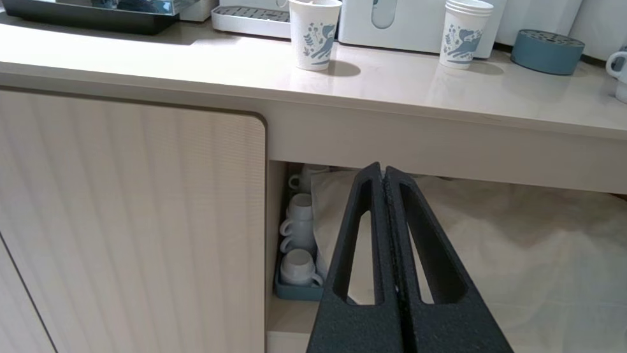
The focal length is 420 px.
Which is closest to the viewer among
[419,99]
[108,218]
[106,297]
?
[419,99]

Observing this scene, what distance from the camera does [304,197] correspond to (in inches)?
34.81

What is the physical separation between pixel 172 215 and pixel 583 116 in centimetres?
60.8

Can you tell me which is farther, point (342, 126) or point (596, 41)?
point (596, 41)

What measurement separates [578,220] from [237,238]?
0.681 metres

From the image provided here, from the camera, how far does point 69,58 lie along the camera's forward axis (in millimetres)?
559

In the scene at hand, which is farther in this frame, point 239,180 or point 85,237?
point 85,237

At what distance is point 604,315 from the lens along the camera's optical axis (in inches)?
32.02

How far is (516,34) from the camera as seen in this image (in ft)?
2.614

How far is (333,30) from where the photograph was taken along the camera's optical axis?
583 mm

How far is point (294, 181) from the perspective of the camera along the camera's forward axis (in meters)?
0.951

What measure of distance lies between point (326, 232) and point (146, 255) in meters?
0.325

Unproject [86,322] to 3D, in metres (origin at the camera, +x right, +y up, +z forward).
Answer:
(-0.412, -0.266, 0.784)

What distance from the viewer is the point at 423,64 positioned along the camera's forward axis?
2.263 feet

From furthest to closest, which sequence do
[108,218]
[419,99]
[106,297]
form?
[106,297]
[108,218]
[419,99]

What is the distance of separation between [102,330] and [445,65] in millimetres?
781

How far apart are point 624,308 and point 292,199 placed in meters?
0.739

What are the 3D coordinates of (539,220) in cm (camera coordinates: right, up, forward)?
(45.9, -8.7, 81.0)

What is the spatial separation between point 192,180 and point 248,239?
0.127 meters

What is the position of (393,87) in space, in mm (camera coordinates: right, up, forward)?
(113, 125, 584)

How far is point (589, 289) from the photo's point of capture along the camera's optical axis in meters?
0.803

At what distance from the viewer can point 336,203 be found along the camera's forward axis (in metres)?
0.844

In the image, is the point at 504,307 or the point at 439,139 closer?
the point at 439,139
